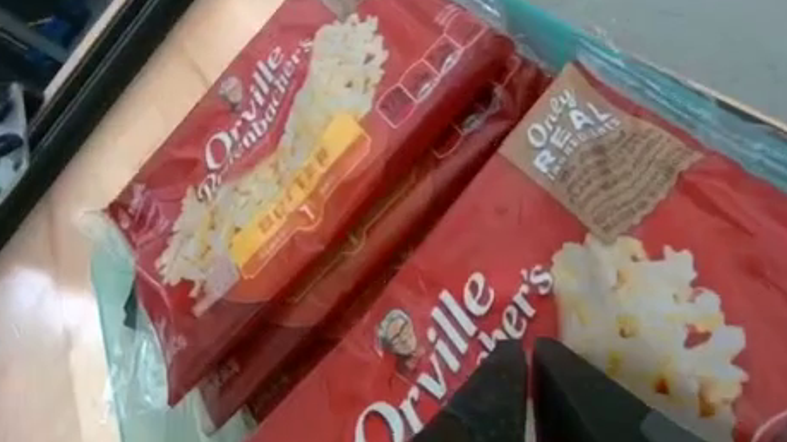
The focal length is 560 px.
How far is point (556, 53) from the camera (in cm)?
15.2
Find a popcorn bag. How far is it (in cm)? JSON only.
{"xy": [359, 72], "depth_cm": 17.9}
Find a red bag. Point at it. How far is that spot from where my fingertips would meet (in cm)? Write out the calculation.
Where the fingertips would meet: pixel (523, 360), depth ~ 10.9 cm
Red bag: pixel (420, 196), depth ~ 16.8 cm
Ahead = object depth - fingertip depth = 16.8 - 10.9 = 5.9 cm
Right of the fingertips ~ -2.5 cm
Down from the fingertips ~ -4.0 cm
Total distance = sqrt(ahead**2 + right**2 + down**2) = sqrt(5.9**2 + (-2.5)**2 + (-4.0)**2) = 7.6 cm
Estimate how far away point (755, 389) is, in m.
0.086
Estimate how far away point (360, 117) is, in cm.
17.2
